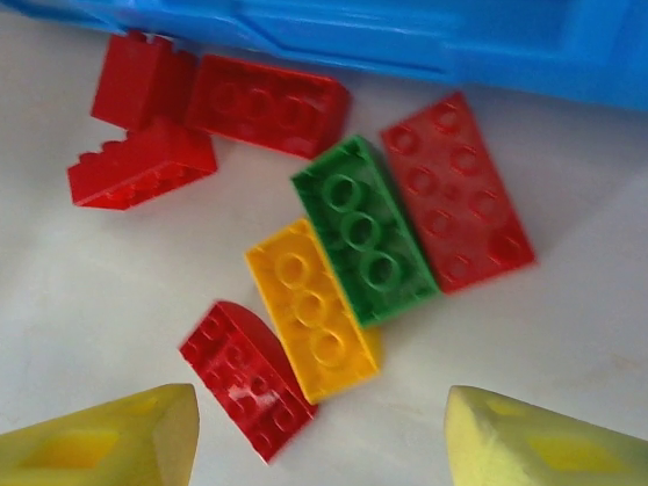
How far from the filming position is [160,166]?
0.625ft

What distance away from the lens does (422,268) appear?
0.154 meters

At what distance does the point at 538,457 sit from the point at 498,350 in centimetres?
10.7

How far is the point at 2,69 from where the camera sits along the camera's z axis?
0.283m

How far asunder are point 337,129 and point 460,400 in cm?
12.4

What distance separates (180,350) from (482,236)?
13.5 cm

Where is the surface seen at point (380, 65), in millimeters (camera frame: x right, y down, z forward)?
(19, -60, 153)

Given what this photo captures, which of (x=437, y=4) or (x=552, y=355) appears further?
(x=552, y=355)

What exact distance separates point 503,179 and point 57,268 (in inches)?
9.57

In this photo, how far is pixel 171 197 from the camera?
0.227 m

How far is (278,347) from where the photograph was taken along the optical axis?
19.5 cm

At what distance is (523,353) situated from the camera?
0.163 metres

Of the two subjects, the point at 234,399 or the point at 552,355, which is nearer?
the point at 552,355

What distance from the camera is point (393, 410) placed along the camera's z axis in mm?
182

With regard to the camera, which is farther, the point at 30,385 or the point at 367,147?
the point at 30,385

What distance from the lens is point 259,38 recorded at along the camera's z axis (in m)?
0.160

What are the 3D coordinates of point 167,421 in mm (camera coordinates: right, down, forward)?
(-27, 31, 77)

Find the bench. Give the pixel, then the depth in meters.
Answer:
(51, 302), 0.263 meters
